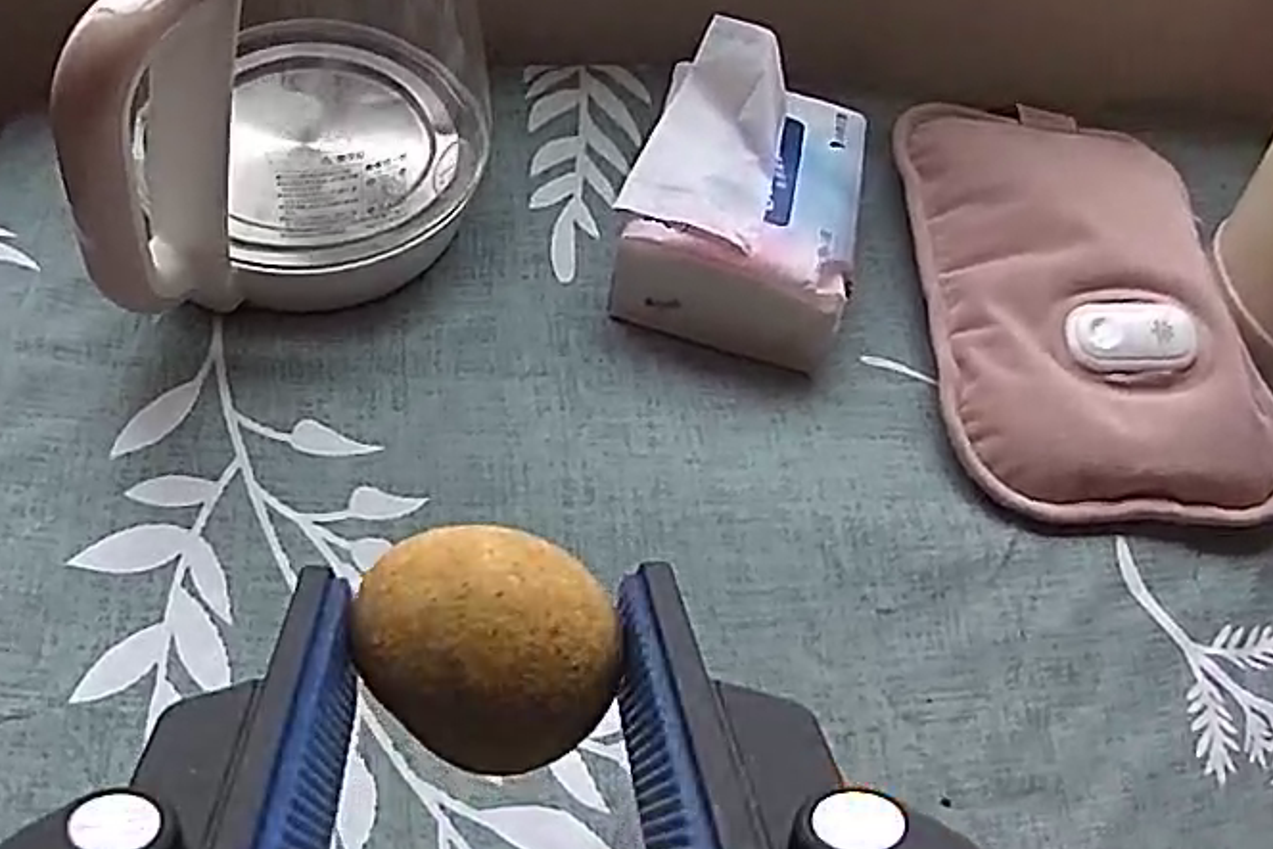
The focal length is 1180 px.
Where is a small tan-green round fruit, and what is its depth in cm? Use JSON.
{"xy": [480, 629], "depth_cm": 10.8}
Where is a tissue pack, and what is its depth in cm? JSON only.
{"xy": [767, 301], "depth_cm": 44.9}
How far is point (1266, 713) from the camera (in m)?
0.355
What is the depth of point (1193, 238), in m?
0.476
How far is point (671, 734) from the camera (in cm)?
9.0
